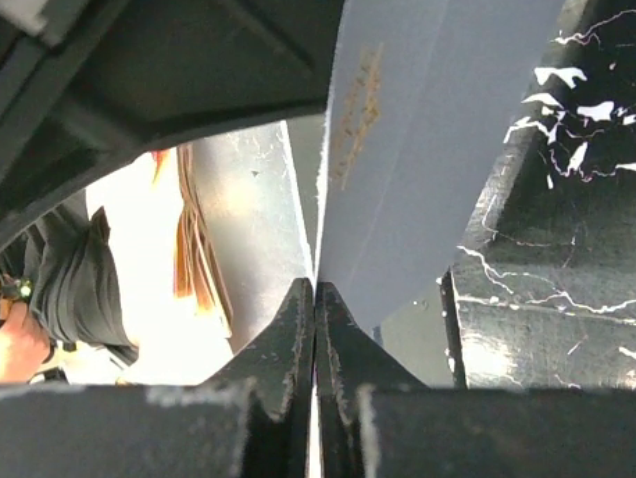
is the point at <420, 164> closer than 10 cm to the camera no
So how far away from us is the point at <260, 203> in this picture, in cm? about 43.6 cm
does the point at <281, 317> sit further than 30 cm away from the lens no
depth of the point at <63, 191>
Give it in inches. about 4.5 in
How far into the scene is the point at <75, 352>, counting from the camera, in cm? about 101.7 cm
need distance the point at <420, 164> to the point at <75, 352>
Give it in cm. about 100.7 cm
